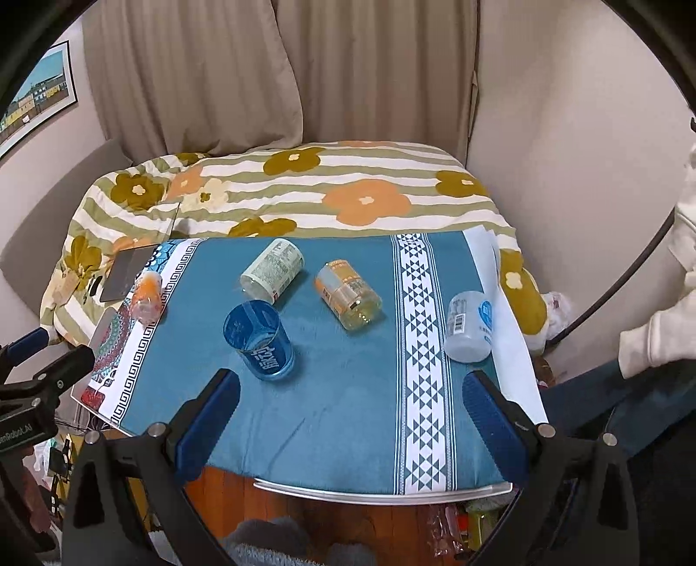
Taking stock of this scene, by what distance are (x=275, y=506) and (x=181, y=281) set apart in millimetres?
866

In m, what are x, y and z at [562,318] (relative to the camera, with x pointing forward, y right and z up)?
(0.627, 0.658, -0.065)

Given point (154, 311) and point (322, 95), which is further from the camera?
point (322, 95)

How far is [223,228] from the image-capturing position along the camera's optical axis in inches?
32.84

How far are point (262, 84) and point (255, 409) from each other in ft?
4.654

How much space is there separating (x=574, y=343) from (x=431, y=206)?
26.00 inches

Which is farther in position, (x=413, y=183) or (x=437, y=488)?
(x=413, y=183)

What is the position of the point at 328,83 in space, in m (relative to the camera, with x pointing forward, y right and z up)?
(1.053, -0.102, 1.102)

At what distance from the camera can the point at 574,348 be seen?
0.599 m

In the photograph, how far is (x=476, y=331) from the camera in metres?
0.284

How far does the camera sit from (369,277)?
16.51 inches

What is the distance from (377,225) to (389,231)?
47 mm

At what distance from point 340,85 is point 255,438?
1.489 metres

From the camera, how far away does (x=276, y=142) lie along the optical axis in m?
1.231

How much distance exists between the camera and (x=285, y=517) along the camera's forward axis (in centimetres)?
70.1

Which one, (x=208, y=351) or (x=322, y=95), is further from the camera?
(x=322, y=95)

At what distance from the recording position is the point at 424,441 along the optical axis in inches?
10.48

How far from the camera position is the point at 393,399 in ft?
0.984

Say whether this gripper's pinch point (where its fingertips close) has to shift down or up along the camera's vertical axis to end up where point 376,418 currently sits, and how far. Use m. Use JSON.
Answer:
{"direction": "down", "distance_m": 0.104}

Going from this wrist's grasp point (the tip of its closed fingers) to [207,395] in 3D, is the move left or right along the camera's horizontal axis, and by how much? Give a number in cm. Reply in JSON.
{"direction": "left", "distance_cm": 5.3}

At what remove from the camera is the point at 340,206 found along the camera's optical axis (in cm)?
85.4

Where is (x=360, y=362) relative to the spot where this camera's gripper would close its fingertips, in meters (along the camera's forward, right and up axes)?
(0.203, 0.014, -0.046)

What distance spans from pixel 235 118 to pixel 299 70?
43.7 centimetres

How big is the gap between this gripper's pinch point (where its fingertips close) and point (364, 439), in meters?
0.190

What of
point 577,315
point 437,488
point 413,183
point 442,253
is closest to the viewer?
point 437,488

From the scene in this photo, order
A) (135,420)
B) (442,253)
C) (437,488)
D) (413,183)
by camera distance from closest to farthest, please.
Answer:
1. (437,488)
2. (135,420)
3. (442,253)
4. (413,183)

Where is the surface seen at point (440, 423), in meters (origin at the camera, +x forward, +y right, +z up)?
(0.277, 0.108, -0.149)
